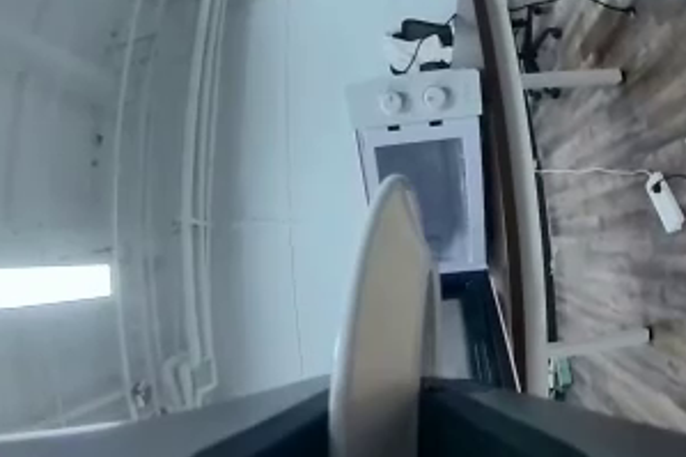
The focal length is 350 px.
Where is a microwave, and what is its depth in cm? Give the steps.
Location: (416, 125)
Opposite edges: (361, 174), (480, 170)
Size in pixels = sqrt((480 - 361)**2 + (174 - 170)**2) = 119 px
Physical size ~ 23.6 cm
Distance = focal length * physical size / size in pixels = 350 * 23.6 / 119 = 69.4 cm
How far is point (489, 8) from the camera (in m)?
0.626
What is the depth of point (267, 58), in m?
3.085
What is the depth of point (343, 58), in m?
2.967
